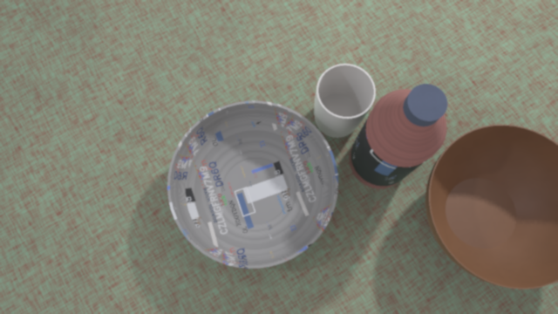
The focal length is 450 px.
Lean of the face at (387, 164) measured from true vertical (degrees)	0 deg
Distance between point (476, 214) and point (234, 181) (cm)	26.2 centimeters
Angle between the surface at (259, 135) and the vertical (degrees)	57 deg
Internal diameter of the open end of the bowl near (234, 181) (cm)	16.2 centimeters
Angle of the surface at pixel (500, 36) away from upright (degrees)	90 deg
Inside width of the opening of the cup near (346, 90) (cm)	5.5 centimeters
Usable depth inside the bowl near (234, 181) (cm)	5.3 centimeters
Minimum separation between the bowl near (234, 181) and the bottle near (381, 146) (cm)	2.5 centimeters
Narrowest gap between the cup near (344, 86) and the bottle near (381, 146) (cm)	0.6 centimeters
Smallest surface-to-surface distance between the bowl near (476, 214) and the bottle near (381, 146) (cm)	1.0 centimeters
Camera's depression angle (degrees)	75 deg
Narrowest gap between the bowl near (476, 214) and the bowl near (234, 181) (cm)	8.3 centimeters
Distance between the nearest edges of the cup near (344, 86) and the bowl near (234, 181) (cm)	1.3 centimeters
